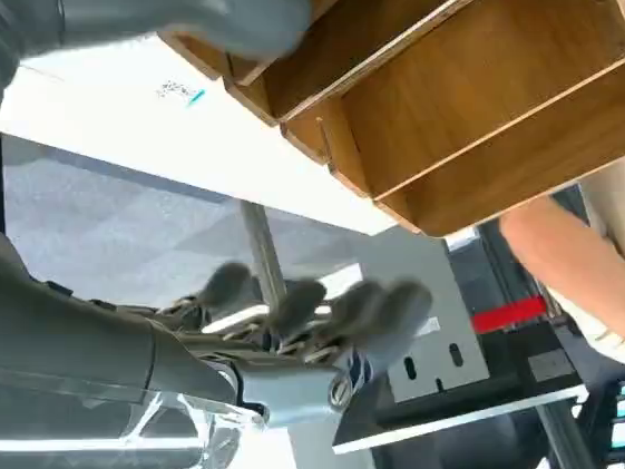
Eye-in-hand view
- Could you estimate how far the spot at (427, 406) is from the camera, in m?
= 0.967
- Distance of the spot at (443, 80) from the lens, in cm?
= 17.6
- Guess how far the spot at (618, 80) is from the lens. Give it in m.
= 0.169
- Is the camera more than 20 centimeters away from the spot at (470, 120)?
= No
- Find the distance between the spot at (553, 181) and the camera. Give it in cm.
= 18.0
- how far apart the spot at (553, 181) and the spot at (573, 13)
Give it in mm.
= 58
